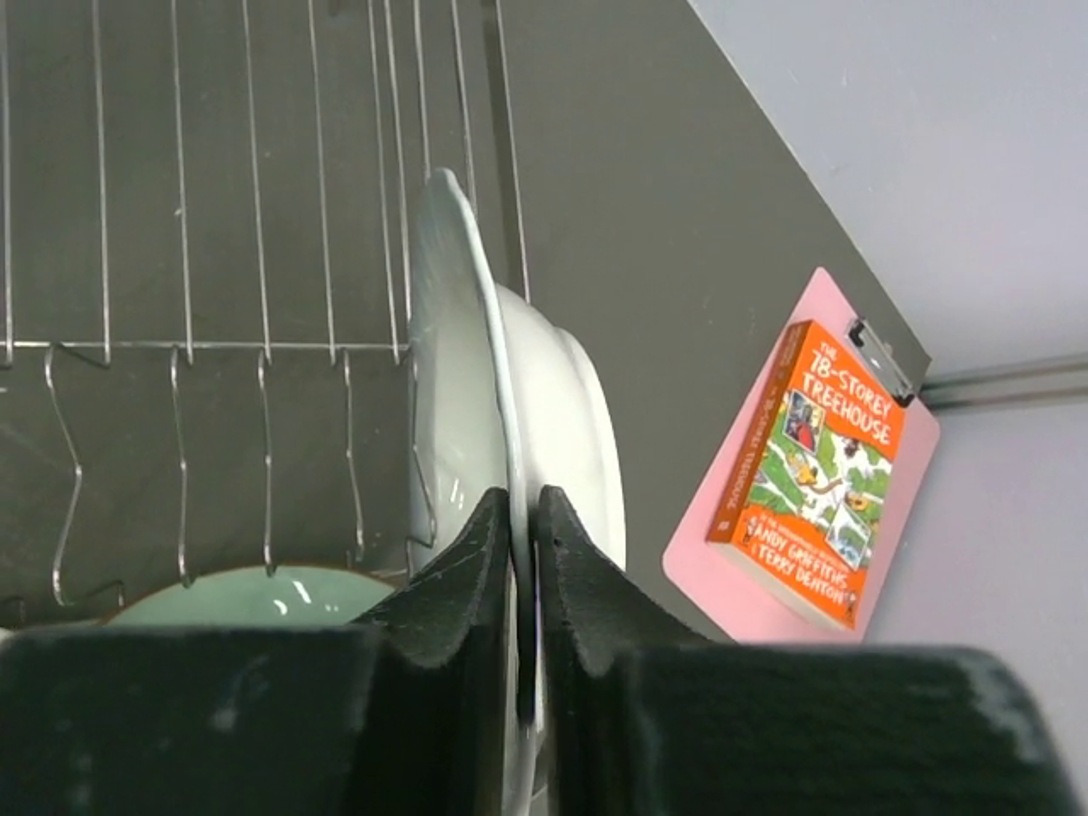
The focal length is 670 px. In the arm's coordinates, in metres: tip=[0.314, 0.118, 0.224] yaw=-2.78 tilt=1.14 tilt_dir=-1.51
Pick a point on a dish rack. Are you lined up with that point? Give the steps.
Dish rack: pixel (216, 162)
Going straight down, the gripper lands at: (298, 521)
Error right in the picture ≈ -0.052 m
Error up in the picture ≈ 0.170 m
Picture right, in the arm's axes = (cos(yaw), sin(yaw)) = (cos(-2.78), sin(-2.78)) = (-0.935, -0.354)
Picture up, in the arm's axes = (-sin(yaw), cos(yaw)) = (0.354, -0.935)
Move = error right × picture right + error up × picture up = -0.052 × (-0.935, -0.354) + 0.170 × (0.354, -0.935) = (0.109, -0.141) m
Goal = tip + move = (0.314, 0.118) + (0.109, -0.141) = (0.423, -0.023) m
Distance to move = √(0.109² + (-0.141)²) = 0.178 m
Lined up (within 0.02 m)? 0.178 ≥ 0.02, so no
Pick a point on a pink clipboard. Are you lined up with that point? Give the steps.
Pink clipboard: pixel (731, 599)
Going straight down, the gripper lands at: (298, 521)
Error right in the picture ≈ 0.297 m
Error up in the picture ≈ -0.050 m
Picture right, in the arm's axes = (cos(yaw), sin(yaw)) = (cos(-2.78), sin(-2.78)) = (-0.935, -0.354)
Picture up, in the arm's axes = (-sin(yaw), cos(yaw)) = (0.354, -0.935)
Move = error right × picture right + error up × picture up = 0.297 × (-0.935, -0.354) + (-0.050) × (0.354, -0.935) = (-0.295, -0.058) m
Goal = tip + move = (0.314, 0.118) + (-0.295, -0.058) = (0.019, 0.060) m
Distance to move = √((-0.295)² + (-0.058)²) = 0.301 m
Lined up (within 0.02 m)? 0.301 ≥ 0.02, so no
